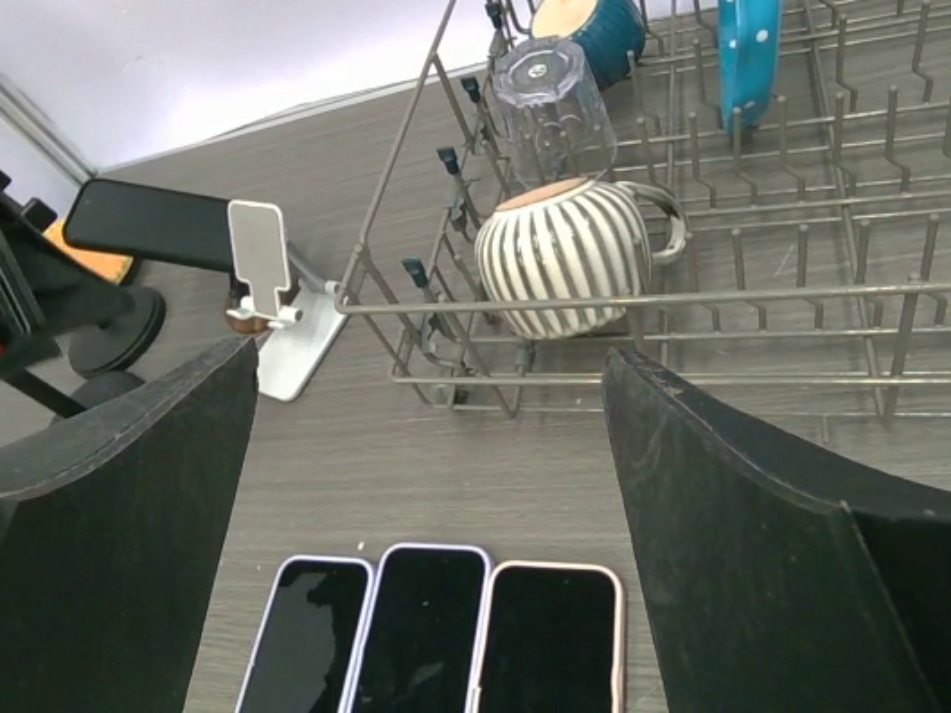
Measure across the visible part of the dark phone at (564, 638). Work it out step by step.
Actual size ≈ 7.1 cm
Endpoints: (486, 638), (619, 638)
Apparent size = 619 − 486 = 133 px
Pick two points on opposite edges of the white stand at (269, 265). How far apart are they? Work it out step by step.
Actual size ≈ 14.8 cm
Endpoints: (243, 201), (313, 372)
Apparent size = √((313 − 243)² + (372 − 201)²) = 185 px
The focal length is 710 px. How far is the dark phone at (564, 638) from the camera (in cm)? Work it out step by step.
Distance from the camera = focal length × actual size ÷ apparent size = 710 × 7.1 ÷ 133 = 37.9 cm
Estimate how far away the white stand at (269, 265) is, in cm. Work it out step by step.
Distance from the camera = focal length × actual size ÷ apparent size = 710 × 14.8 ÷ 185 = 56.8 cm
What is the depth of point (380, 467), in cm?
49.4
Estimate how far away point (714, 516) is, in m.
0.089
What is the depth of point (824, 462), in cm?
8.5
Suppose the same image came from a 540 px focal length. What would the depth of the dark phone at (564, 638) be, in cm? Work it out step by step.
Distance from the camera = focal length × actual size ÷ apparent size = 540 × 7.1 ÷ 133 = 28.8 cm
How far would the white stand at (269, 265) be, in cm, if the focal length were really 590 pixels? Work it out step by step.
Distance from the camera = focal length × actual size ÷ apparent size = 590 × 14.8 ÷ 185 = 47.2 cm
